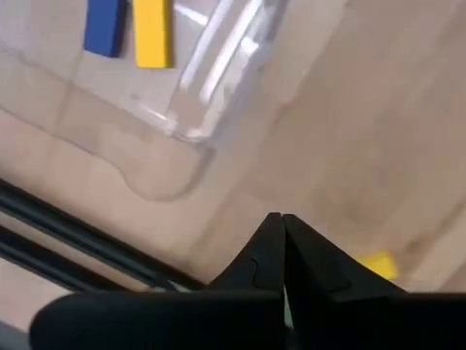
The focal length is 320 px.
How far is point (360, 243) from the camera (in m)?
0.321
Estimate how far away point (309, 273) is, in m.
0.070
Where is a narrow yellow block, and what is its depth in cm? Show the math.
Location: (152, 39)
Opposite edges: (134, 34), (171, 34)
Span in pixels = 171 - 134 = 37 px
Physical span ~ 2.9 cm
Distance = focal length * physical span / span in pixels = 320 * 2.9 / 37 = 25.1 cm
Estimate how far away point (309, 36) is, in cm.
25.9
